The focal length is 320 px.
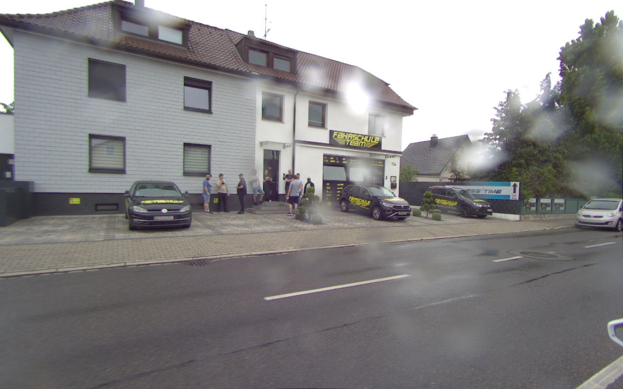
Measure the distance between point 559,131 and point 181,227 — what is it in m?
26.2

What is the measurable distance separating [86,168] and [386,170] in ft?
52.8

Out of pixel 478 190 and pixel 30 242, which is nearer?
pixel 30 242

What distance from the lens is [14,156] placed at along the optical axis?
11378 mm

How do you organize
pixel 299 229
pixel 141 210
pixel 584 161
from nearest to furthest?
pixel 141 210
pixel 299 229
pixel 584 161

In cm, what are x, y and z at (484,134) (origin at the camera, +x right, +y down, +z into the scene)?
(1230, -432, 2296)

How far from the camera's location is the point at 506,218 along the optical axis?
18130 mm

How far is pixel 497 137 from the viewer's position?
2138 cm

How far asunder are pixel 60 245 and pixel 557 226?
20044mm

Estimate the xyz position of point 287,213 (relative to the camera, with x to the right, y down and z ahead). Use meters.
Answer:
(-1.20, 0.74, 14.66)

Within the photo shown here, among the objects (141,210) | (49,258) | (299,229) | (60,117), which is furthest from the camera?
(60,117)

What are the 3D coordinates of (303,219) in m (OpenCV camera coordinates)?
(-0.44, 0.90, 13.17)

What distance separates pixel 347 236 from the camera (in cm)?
1024

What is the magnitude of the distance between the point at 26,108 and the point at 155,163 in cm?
451

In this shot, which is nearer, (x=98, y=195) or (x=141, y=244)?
(x=141, y=244)

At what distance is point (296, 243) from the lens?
8.90 meters

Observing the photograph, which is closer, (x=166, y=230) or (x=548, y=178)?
(x=166, y=230)

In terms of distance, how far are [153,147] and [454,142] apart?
116ft

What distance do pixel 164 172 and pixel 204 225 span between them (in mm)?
4681

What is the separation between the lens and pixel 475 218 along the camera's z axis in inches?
695

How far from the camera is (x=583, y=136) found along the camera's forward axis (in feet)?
78.2

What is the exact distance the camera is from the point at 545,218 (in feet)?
62.5

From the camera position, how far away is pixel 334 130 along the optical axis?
18.6m
